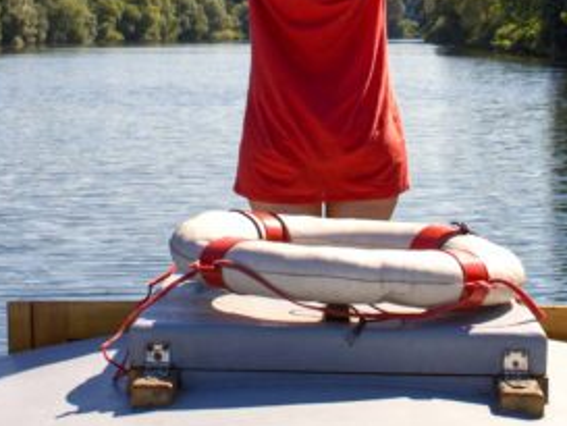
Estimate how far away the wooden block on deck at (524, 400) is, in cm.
350.6
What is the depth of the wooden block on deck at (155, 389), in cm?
352.9
